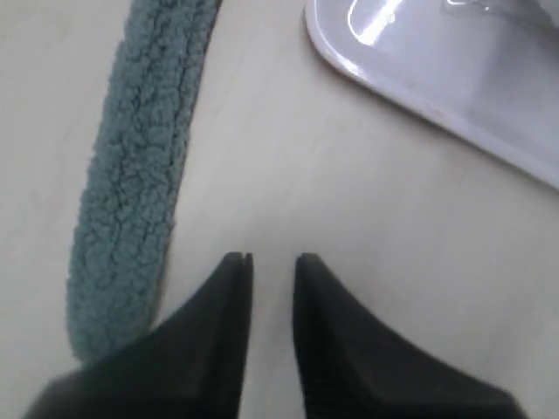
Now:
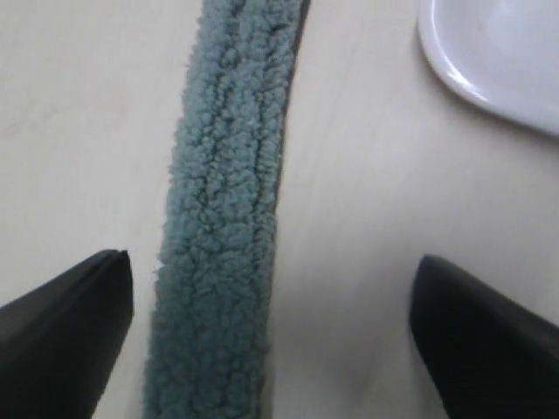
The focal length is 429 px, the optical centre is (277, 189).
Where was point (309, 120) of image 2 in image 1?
[225, 64]
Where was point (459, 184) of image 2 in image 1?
[320, 124]
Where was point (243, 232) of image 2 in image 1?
[165, 133]
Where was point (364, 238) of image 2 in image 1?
[253, 154]
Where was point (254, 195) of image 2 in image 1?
[177, 108]
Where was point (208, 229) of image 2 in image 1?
[138, 127]
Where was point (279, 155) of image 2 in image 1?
[199, 85]
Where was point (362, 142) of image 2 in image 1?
[261, 86]
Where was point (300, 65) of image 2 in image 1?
[223, 21]
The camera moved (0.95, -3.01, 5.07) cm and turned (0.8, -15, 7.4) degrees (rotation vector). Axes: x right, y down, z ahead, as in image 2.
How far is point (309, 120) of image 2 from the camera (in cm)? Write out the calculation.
Same point in image 1: (225, 64)
Lens distortion: small
With the camera's turn undone = (225, 64) rotated by (-0.8, 15, -7.4) degrees = (322, 71)
Shift in y = 71 - 120 = -49 px
Pixels from centre = 71 - 189 = -118 px
Depth = (focal length * move down - pixels from centre * move ahead) / shift = (429 * (-3.01) - (-118) * 5.07) / (-49) = (-1291.29 - (-598.26)) / (-49) = -693.03 / (-49) = 14.1 cm
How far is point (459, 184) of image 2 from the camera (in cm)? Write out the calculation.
Same point in image 1: (320, 124)
Lens distortion: small
With the camera's turn undone = (320, 124) rotated by (-0.8, 15, -7.4) degrees = (430, 114)
Shift in y = 114 - 184 = -70 px
Pixels from centre = 114 - 189 = -75 px
Depth = (focal length * move down - pixels from centre * move ahead) / shift = (429 * (-3.01) - (-75) * 5.07) / (-70) = (-1291.29 - (-380.25)) / (-70) = -911.04 / (-70) = 13.0 cm
